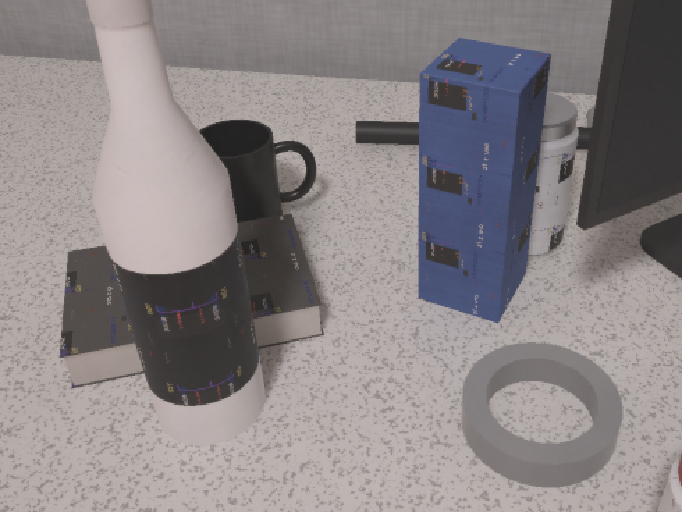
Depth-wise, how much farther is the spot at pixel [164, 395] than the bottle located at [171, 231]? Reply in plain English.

The spot at pixel [164, 395] sits 0.084 m further back.

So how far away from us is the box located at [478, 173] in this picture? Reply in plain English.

The camera is 0.531 m from the box located at [478, 173].

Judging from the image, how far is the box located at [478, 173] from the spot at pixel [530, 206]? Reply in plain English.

Approximately 0.089 m.

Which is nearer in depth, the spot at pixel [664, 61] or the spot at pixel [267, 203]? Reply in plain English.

The spot at pixel [664, 61].

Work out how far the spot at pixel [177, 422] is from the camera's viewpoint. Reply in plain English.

Looks like 0.519 m.

